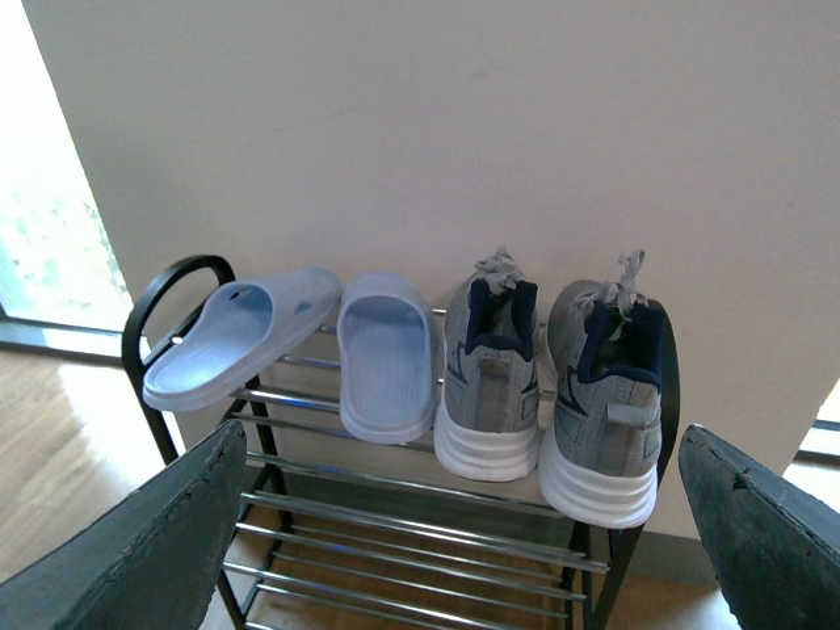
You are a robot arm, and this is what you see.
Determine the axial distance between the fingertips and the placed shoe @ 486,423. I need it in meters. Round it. 0.21m or so.
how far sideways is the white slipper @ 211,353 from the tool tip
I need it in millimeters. My estimate is 190mm left.
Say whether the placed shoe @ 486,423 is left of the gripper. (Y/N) N.
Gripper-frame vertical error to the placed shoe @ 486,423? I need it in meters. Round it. Move 0.18m down.
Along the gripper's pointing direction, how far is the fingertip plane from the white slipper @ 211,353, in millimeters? Roughly 301mm.
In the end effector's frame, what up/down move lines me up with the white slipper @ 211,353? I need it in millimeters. Shift 182mm down.
